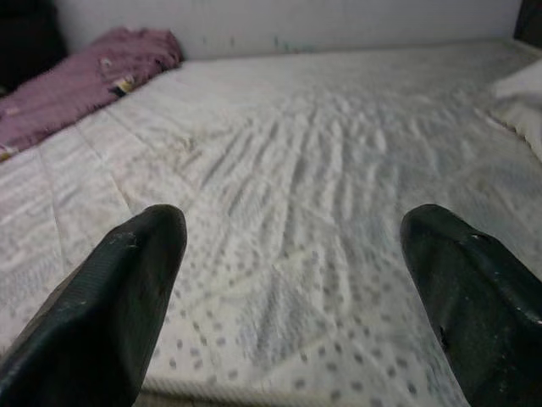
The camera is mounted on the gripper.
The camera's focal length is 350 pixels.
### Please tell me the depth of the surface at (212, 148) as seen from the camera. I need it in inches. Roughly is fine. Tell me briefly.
The z-distance from the camera to the surface at (212, 148) is 26 inches.

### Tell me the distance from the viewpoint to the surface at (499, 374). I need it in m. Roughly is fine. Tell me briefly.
The distance between the lens and the surface at (499, 374) is 0.06 meters.

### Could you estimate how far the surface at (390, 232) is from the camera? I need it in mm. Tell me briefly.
Looking through the camera, the surface at (390, 232) is about 394 millimeters away.

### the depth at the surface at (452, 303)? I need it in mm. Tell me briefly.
Measured from the camera, the surface at (452, 303) is 75 millimeters away.

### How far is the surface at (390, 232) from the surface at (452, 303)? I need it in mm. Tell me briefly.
Straight-line distance, the surface at (390, 232) to the surface at (452, 303): 333 millimeters.

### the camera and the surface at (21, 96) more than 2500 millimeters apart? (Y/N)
N.

